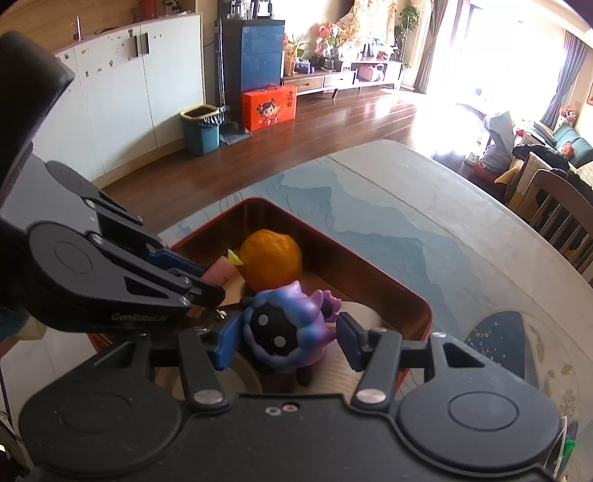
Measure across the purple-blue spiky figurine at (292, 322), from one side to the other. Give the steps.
Real span ~ 4.2 cm
Opposite edges: (282, 287), (306, 366)
Span in the image = sqrt((306 - 282)**2 + (366 - 287)**2) = 83 px
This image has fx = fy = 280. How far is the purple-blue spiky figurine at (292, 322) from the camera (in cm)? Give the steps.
Depth = focal length * real span / span in the image = 280 * 4.2 / 83 = 14.2 cm
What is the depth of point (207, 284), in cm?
17.3
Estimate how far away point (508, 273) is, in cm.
29.1
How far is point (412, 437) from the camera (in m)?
0.04
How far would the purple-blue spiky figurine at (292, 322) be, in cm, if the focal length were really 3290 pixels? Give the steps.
Depth = focal length * real span / span in the image = 3290 * 4.2 / 83 = 166.5 cm
